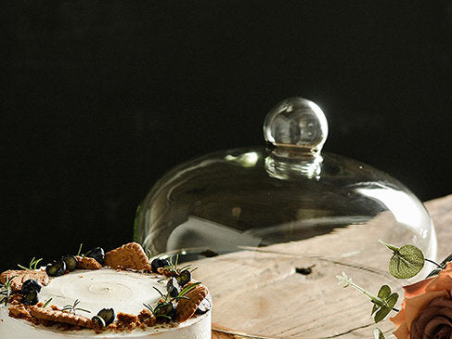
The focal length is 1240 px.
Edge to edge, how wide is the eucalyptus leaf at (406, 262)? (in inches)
1.1 inches
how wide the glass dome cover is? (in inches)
10.4 inches
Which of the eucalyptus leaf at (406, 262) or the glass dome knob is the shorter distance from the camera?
The eucalyptus leaf
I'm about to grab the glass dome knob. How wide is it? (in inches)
2.3 inches
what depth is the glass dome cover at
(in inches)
43.7 inches
